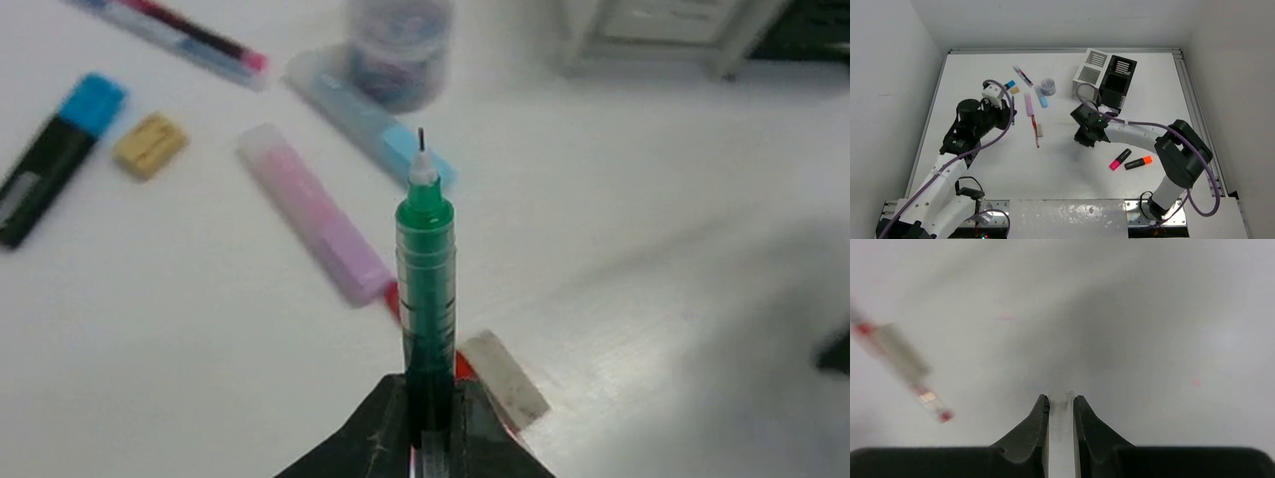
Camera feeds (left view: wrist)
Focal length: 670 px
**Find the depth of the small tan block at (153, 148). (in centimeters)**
35.7 cm

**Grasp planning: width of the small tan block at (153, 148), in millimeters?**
37 mm

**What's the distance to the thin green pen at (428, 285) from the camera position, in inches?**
4.6 in

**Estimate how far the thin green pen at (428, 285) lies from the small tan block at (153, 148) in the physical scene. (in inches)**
11.9 in

